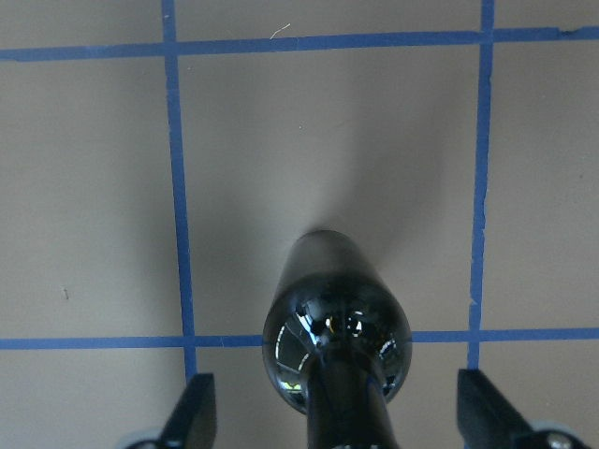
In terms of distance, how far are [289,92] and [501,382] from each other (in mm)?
300

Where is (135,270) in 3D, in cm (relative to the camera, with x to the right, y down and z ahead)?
(-14.2, 4.1, 36.2)

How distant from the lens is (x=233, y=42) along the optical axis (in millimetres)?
332

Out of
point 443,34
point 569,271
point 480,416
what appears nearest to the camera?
point 480,416

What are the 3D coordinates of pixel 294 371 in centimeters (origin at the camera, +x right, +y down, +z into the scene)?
(-0.5, 6.6, 19.0)

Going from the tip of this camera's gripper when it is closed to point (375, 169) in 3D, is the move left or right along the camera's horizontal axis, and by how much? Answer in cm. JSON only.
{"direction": "right", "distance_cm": 4.5}

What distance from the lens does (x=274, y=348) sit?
200 millimetres

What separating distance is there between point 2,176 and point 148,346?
18.5 cm

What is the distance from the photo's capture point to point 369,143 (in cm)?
34.1

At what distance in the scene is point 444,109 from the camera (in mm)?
336

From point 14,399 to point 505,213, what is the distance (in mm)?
454

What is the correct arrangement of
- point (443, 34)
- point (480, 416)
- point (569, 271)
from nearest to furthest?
point (480, 416)
point (443, 34)
point (569, 271)

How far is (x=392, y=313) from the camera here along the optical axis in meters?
0.20

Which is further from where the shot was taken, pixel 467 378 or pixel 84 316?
pixel 84 316

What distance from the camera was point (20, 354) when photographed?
377 mm

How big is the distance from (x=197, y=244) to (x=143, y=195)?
5.9cm

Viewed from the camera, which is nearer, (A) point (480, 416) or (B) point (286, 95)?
(A) point (480, 416)

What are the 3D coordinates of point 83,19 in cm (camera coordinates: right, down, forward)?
(-17.1, -15.6, 33.2)

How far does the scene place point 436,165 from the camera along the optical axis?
0.34 meters

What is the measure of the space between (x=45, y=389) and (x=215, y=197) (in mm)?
233

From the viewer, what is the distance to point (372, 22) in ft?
1.07

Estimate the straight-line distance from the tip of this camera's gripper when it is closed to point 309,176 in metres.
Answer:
0.21

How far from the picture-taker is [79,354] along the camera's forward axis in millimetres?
376

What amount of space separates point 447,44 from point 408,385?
0.28 meters

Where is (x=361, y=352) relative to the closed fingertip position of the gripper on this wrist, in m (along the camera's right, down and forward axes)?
(0.013, -0.006, 0.020)

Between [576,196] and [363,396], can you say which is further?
[576,196]

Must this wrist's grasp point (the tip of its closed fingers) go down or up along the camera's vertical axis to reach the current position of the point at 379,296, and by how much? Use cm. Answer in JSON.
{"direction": "up", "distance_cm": 2.5}
